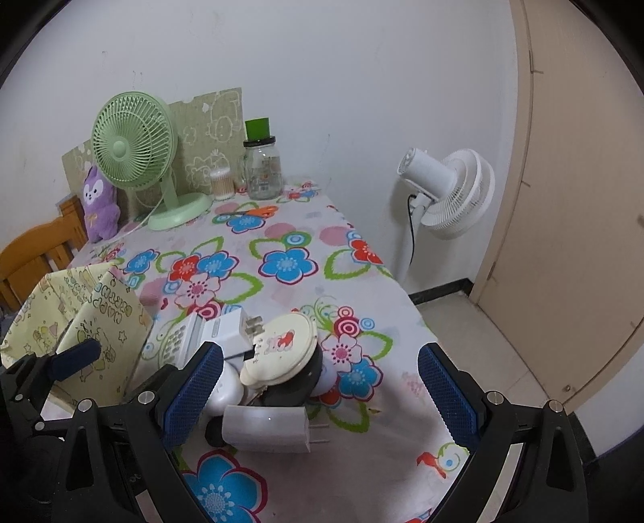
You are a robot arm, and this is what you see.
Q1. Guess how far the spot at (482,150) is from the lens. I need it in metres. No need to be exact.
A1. 0.73 m.

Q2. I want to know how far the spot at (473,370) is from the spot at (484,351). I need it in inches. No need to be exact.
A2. 5 in.

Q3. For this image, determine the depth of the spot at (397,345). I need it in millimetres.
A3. 228 mm.

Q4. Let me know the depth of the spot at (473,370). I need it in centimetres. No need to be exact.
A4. 90 cm.

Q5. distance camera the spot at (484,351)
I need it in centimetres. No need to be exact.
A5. 96 cm.

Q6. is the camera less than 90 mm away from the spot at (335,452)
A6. No.

